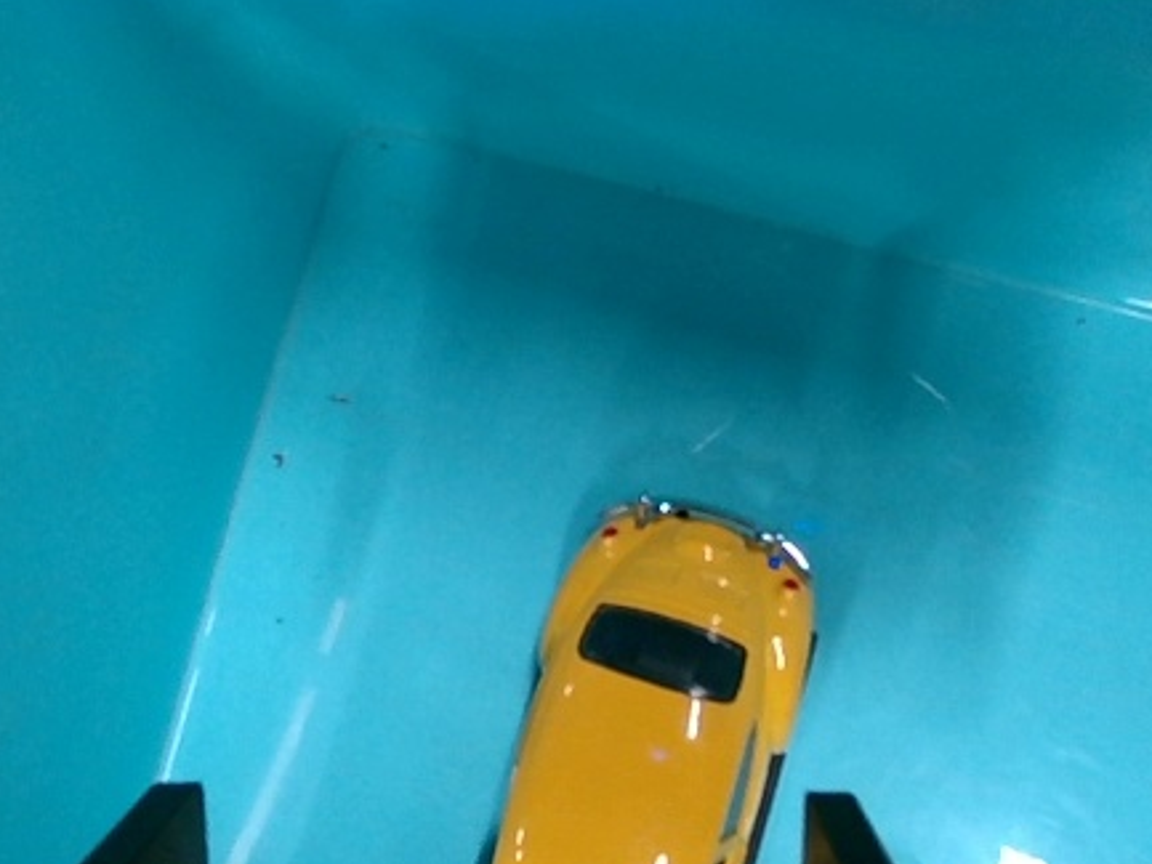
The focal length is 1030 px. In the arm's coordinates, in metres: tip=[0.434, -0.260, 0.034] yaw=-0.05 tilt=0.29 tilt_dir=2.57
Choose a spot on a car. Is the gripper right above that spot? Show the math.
Car: pixel (642, 836)
Going straight down, the gripper lands at: (524, 802)
Error right in the image: about 0.020 m
Error up in the image: about -0.004 m
Image right, in the arm's axes = (cos(yaw), sin(yaw)) = (cos(-0.05), sin(-0.05)) = (0.999, -0.050)
Image up, in the arm's axes = (-sin(yaw), cos(yaw)) = (0.050, 0.999)
Move = error right * image right + error up * image up = 0.020 * (0.999, -0.050) + (-0.004) * (0.050, 0.999) = (0.020, -0.005) m
New position = tip + move = (0.434, -0.260) + (0.020, -0.005) = (0.454, -0.265) m
Length of the move = sqrt(0.020^2 + (-0.005)^2) = 0.021 m
Lined up (within 0.02 m)? 0.021 >= 0.02, so no
